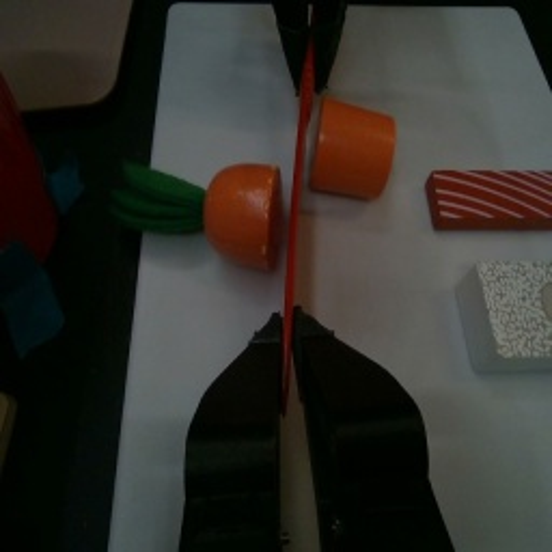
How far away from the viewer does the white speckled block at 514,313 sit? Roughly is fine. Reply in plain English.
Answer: The camera sees the white speckled block at 514,313 at a depth of 0.15 m.
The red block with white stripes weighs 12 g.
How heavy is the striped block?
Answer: 12 g
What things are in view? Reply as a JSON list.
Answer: ["toy carrot top with green leaves", "orange toy carrot piece", "red blade", "red block with white stripes", "white speckled block", "white board", "black gripper"]
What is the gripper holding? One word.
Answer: Knife
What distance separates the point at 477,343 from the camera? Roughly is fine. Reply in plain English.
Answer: The camera is separated from the point at 477,343 by 0.16 m.
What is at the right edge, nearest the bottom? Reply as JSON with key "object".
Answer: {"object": "white speckled block"}
